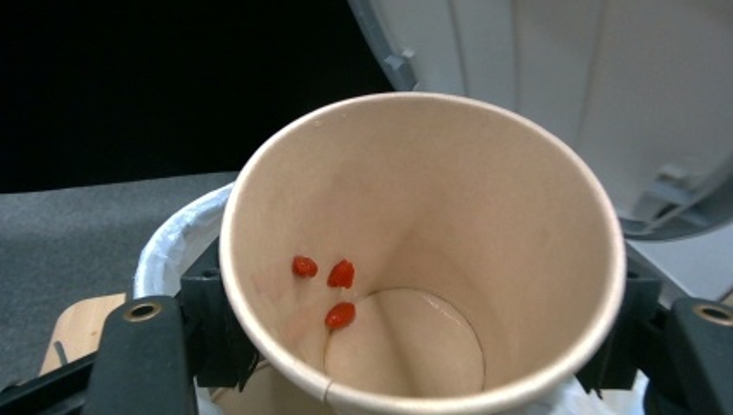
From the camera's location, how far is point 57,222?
4.680 feet

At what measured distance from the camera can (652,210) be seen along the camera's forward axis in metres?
0.151

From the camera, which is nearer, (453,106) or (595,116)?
(453,106)

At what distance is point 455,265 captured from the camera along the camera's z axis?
0.444 feet

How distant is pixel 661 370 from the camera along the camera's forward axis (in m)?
0.064

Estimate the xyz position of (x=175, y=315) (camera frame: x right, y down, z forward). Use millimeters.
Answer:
(-32, 18, 63)

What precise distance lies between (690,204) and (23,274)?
1701 mm

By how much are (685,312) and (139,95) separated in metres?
0.982

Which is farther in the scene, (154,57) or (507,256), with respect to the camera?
(154,57)

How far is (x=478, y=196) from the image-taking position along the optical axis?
0.352 ft

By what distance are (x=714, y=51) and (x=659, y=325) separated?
0.085 m

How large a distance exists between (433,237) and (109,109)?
96.6 cm

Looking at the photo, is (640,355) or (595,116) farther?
(595,116)

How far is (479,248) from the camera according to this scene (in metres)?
0.118

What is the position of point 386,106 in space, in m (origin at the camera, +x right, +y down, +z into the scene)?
(0.005, -0.025, 0.095)

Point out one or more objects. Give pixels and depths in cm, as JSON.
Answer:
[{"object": "brown paper cup", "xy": [424, 251], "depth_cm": 14.2}]

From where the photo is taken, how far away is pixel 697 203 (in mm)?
137

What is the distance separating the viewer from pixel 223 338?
0.245ft
